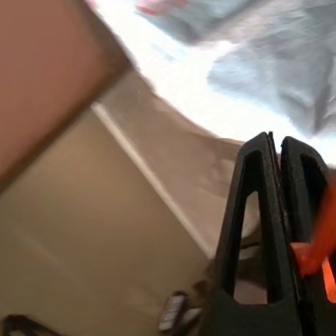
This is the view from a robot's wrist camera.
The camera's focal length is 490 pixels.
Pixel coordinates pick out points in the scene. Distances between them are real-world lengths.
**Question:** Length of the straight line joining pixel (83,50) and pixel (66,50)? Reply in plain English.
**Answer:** That's roughly 2.7 centimetres.

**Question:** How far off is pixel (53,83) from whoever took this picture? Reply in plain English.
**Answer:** The depth is 77.1 centimetres.

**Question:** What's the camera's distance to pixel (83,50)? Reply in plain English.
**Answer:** It's about 78.6 centimetres away.

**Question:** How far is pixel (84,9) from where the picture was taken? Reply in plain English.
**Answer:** Estimated at 77.4 centimetres.

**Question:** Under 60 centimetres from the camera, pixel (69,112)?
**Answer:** No.

